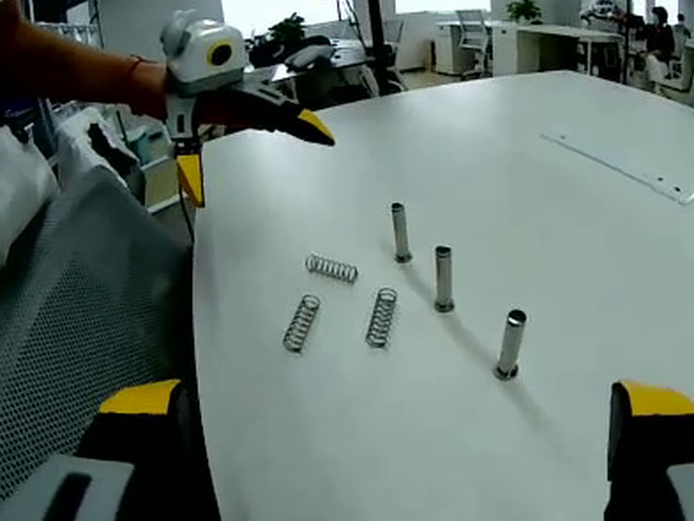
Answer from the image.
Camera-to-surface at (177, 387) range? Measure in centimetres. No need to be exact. 11cm
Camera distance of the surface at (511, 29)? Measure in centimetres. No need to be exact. 302cm
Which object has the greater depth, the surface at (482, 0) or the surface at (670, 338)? The surface at (482, 0)
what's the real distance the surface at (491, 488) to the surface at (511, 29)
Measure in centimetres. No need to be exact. 410cm
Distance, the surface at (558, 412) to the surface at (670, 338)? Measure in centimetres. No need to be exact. 12cm
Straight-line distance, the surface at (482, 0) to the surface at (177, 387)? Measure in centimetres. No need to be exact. 587cm
